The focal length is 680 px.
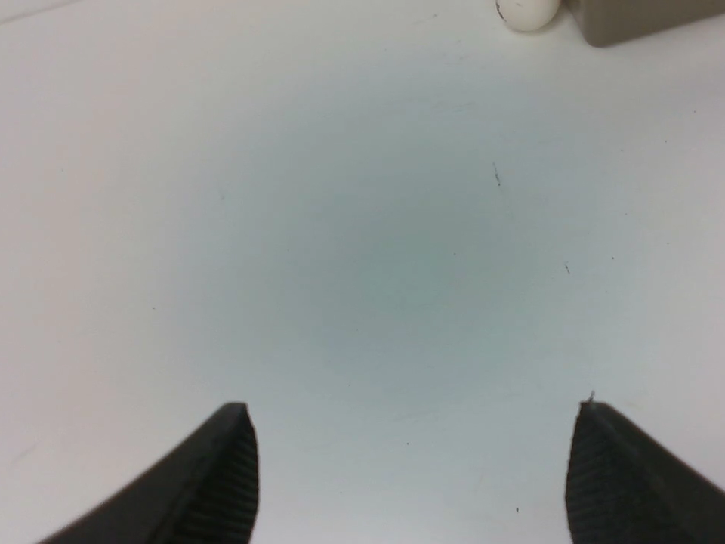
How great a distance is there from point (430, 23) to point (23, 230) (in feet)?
0.95

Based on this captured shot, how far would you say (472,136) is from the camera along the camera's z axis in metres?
0.40

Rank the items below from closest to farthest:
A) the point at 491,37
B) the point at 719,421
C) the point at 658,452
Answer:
the point at 658,452 < the point at 719,421 < the point at 491,37

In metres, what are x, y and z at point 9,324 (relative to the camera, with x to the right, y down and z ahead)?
(-0.202, 0.030, 0.404)

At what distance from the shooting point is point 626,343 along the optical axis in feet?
1.07

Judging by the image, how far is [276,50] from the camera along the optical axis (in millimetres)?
467

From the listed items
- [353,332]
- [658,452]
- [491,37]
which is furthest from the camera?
[491,37]

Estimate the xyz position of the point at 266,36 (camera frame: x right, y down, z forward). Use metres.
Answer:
(-0.066, -0.161, 0.475)

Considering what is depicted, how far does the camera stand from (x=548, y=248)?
0.36m

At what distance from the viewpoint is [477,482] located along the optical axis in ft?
1.02

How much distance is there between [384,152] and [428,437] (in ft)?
0.57

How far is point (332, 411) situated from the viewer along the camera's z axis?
34.1 centimetres

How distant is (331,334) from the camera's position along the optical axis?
361 millimetres

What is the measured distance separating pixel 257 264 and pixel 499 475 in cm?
17.6

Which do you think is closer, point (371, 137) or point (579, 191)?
point (579, 191)

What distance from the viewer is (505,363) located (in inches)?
13.19

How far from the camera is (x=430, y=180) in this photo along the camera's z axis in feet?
1.29

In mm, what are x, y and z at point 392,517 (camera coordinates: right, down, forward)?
(14, 113, 312)

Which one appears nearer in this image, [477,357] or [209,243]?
[477,357]

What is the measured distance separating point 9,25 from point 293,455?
413mm

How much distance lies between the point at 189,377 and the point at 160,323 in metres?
0.04

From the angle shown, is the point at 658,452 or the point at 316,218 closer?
the point at 658,452

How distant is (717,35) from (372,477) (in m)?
0.33
